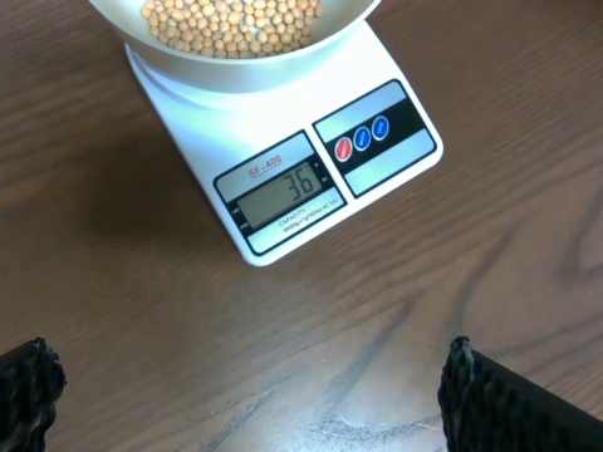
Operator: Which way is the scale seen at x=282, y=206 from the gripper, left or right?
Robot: right
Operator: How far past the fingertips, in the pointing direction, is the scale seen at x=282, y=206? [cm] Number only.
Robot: 16.1
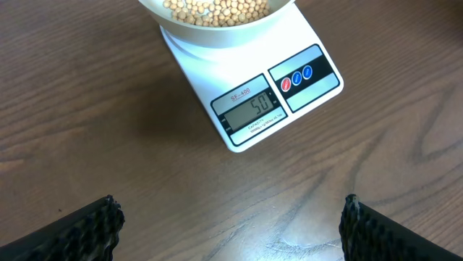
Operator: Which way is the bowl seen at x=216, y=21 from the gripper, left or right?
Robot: left
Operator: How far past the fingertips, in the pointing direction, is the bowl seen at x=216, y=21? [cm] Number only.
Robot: 18.9
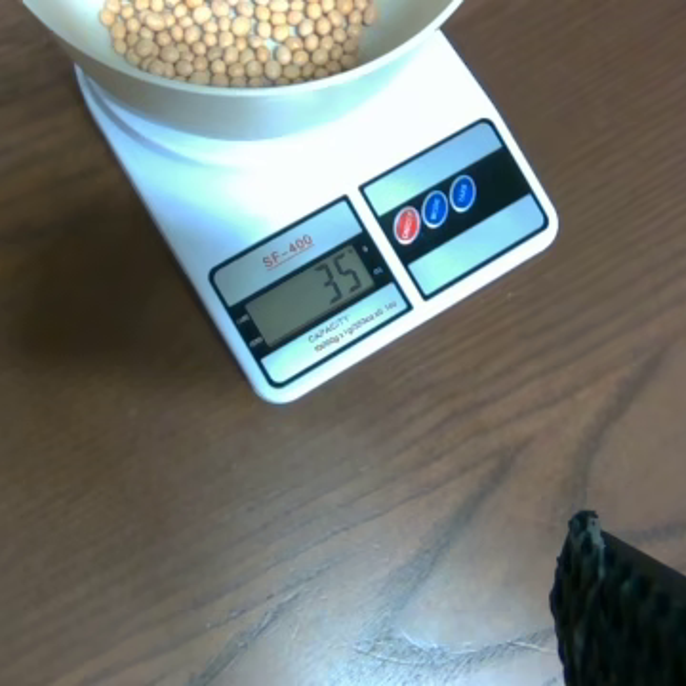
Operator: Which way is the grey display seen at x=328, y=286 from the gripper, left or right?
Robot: right
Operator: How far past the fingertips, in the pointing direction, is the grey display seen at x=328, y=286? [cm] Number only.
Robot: 16.8
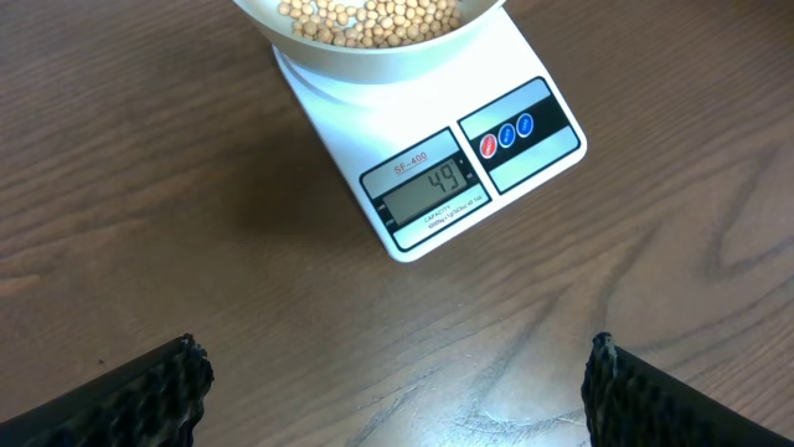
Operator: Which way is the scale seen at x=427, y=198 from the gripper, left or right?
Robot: right
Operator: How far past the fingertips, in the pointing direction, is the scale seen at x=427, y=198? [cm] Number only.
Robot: 16.3
